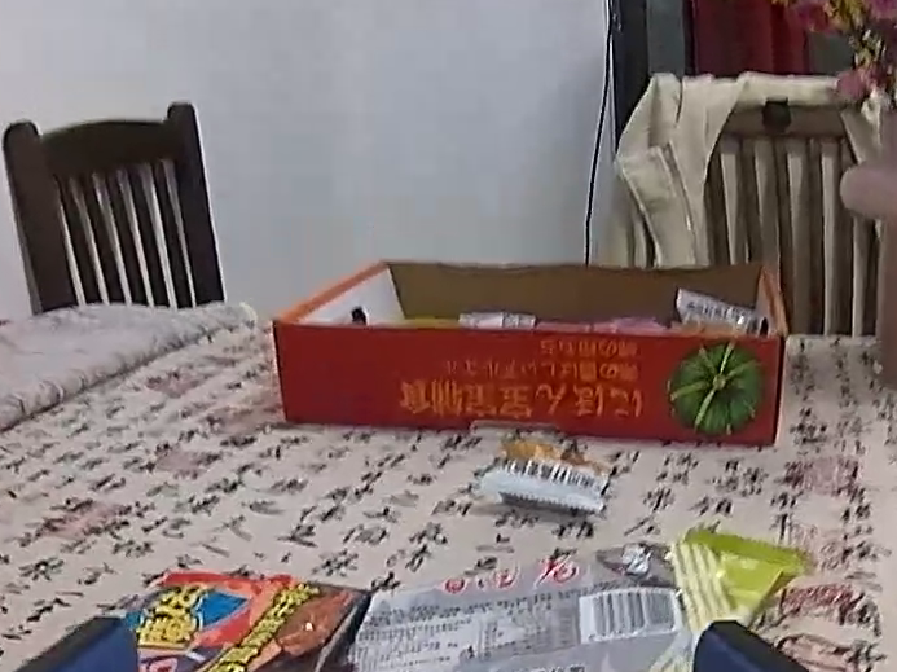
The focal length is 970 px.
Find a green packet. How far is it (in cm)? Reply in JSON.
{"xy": [713, 578], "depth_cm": 33.5}
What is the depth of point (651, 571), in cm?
33.9
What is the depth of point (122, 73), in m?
1.322
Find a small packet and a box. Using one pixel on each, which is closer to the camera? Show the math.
Small packet: at (533, 473), depth ≈ 48.9 cm
Box: at (354, 361), depth ≈ 61.2 cm
Compare the depths: 48.9 < 61.2
Closer to the camera: small packet
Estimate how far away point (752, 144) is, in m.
1.369
